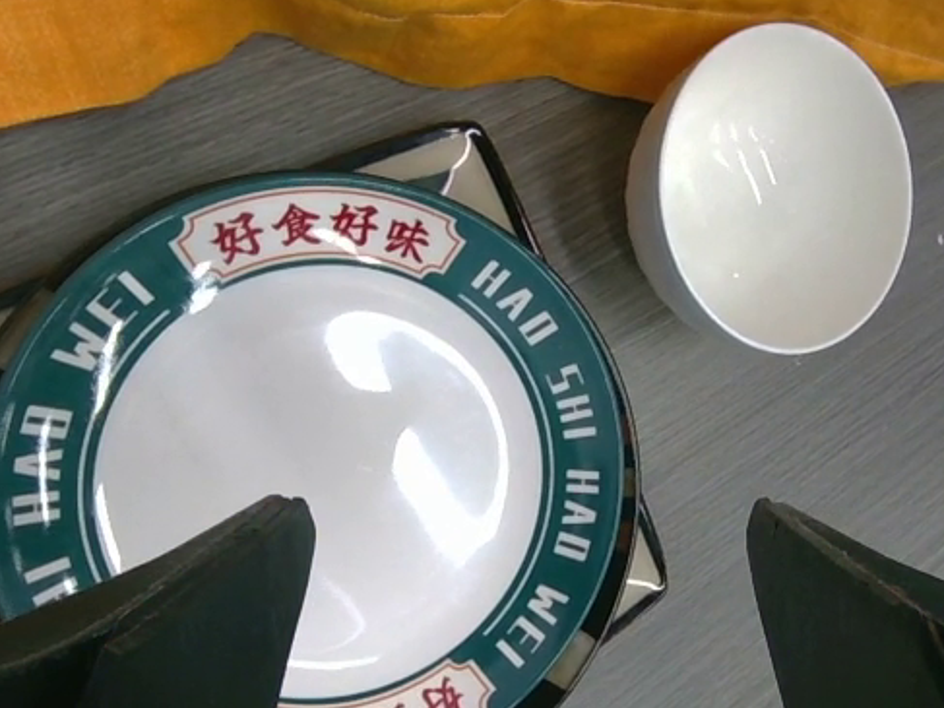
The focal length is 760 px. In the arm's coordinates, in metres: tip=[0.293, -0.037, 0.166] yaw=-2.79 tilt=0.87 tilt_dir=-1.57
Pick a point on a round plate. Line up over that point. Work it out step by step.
Round plate: pixel (394, 369)
Going straight down, the gripper lands at: (392, 449)
Gap right in the picture ≈ 0.001 m
Gap up in the picture ≈ 0.028 m
Picture right, in the arm's axes = (cos(yaw), sin(yaw)) = (cos(-2.79), sin(-2.79)) = (-0.939, -0.344)
Picture up, in the arm's axes = (-sin(yaw), cos(yaw)) = (0.344, -0.939)
Move = gap right · picture right + gap up · picture up = 0.001 · (-0.939, -0.344) + 0.028 · (0.344, -0.939) = (0.009, -0.027) m
Goal = tip + move = (0.293, -0.037) + (0.009, -0.027) = (0.302, -0.064) m
Length of the move = √(0.009² + (-0.027)²) = 0.028 m
Lined up before moving (within 0.02 m)? 0.028 ≥ 0.02, so no
